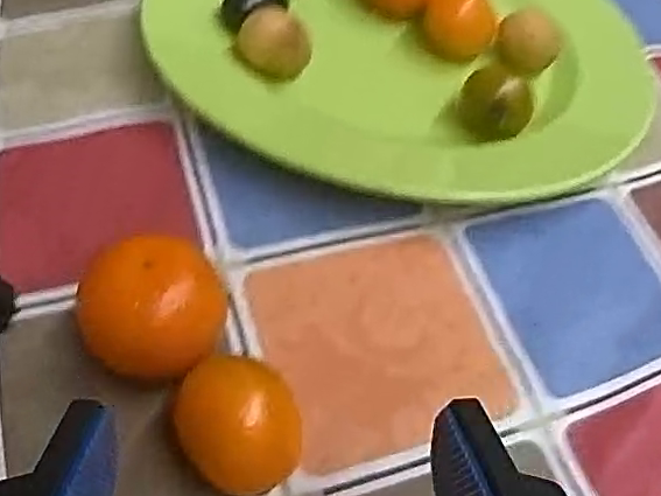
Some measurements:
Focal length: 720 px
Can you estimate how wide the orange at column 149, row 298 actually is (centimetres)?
3.9 centimetres
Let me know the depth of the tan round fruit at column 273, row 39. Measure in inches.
10.2 inches
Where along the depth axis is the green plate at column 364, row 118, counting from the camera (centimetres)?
26.4 centimetres
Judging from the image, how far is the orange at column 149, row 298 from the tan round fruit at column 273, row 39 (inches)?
4.9 inches
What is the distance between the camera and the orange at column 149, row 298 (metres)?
0.175 metres
